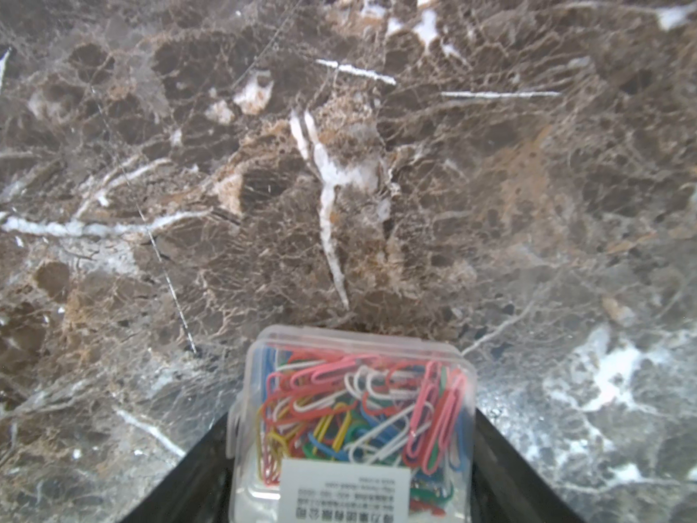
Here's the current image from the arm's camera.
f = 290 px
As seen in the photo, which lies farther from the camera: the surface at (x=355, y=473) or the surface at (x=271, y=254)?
surface at (x=271, y=254)
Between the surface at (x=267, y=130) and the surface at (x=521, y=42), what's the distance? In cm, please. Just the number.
9.5
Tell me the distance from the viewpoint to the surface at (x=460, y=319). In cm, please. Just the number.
10.7
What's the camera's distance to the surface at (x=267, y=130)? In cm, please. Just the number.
11.2
